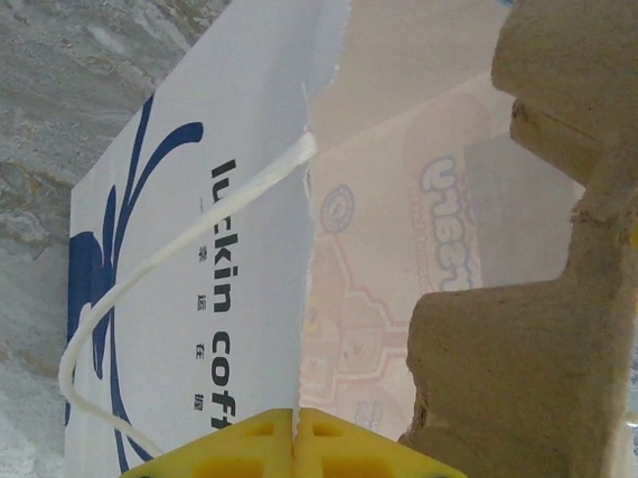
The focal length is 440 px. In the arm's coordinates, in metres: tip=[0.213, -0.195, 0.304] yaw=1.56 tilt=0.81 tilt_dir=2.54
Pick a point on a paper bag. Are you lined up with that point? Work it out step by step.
Paper bag: at (196, 353)
Going straight down, the gripper lands at: (203, 409)
Gap right in the picture ~ -0.001 m
Gap up in the picture ~ 0.018 m
Picture right, in the arm's axes = (cos(yaw), sin(yaw)) = (cos(1.56), sin(1.56)) = (0.011, 1.000)
Picture up, in the arm's axes = (-sin(yaw), cos(yaw)) = (-1.000, 0.011)
Move = gap right * picture right + gap up * picture up = -0.001 * (0.011, 1.000) + 0.018 * (-1.000, 0.011) = (-0.018, -0.001) m
Target = tip + move = (0.213, -0.195) + (-0.018, -0.001) = (0.195, -0.196) m
Length of the move = sqrt((-0.018)**2 + (-0.001)**2) = 0.018 m
Lined up (within 0.02 m)? 0.018 < 0.02, so yes
